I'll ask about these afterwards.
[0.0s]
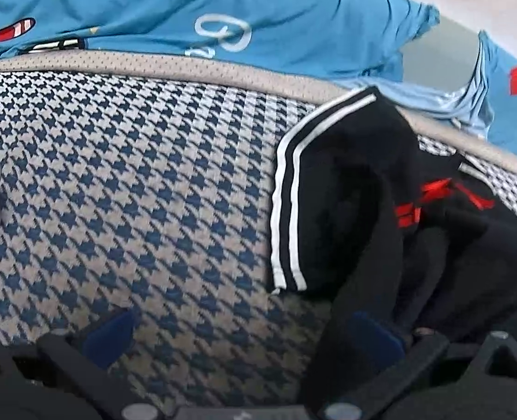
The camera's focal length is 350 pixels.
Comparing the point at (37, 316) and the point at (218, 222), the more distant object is the point at (218, 222).
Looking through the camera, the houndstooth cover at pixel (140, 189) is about 27.9 cm away.
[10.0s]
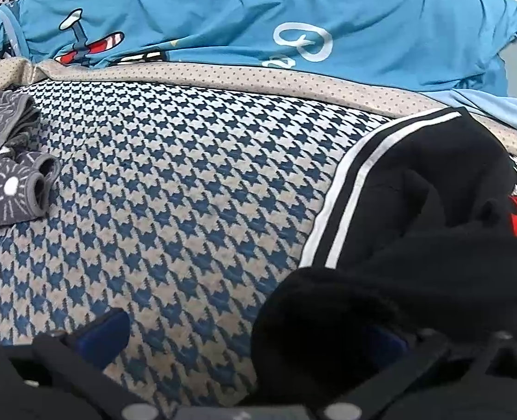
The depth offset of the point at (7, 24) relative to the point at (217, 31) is 6.7 cm.
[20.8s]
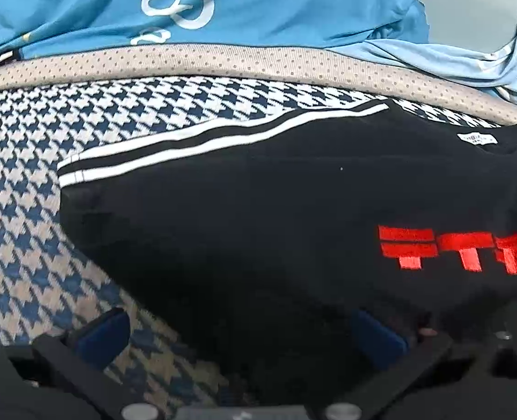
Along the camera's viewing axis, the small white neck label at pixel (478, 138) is 25.9 cm out.
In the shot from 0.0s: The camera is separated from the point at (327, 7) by 37.9 cm.
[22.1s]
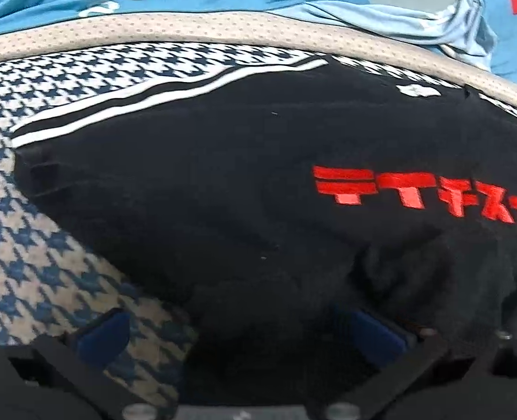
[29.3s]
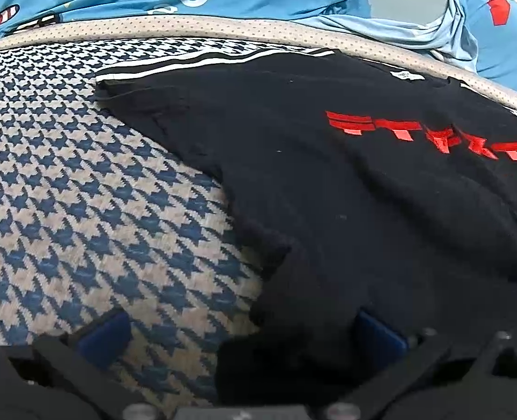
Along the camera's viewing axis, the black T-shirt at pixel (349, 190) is 20.8 cm out.
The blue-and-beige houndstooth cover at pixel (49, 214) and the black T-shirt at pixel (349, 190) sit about 18.7 cm from each other.
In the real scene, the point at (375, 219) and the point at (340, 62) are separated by 21.4 cm, point to point.
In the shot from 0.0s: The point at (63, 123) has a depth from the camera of 30.8 cm.
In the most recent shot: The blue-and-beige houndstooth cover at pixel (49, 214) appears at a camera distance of 18.5 cm.
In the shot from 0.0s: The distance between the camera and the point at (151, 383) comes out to 18.3 cm.
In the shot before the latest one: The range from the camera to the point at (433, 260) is 15.3 cm.
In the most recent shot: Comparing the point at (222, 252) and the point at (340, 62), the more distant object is the point at (340, 62).
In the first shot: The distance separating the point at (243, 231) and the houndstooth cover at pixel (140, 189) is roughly 9.4 cm.
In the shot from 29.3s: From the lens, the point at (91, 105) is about 27.0 cm away.
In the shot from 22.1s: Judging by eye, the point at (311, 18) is 29.9 cm from the camera.
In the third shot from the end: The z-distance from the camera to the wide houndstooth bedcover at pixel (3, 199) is 20.4 cm.
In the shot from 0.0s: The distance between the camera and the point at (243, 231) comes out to 27.6 cm.
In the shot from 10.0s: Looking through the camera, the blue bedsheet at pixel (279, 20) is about 36.9 cm away.
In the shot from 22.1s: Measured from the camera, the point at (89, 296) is 16.2 cm away.
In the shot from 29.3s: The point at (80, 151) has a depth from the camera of 23.0 cm.
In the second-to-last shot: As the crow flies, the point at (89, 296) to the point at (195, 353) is 6.4 cm.
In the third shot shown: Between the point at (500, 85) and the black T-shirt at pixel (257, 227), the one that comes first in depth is the black T-shirt at pixel (257, 227).
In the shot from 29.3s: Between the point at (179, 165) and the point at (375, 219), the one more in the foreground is the point at (375, 219).
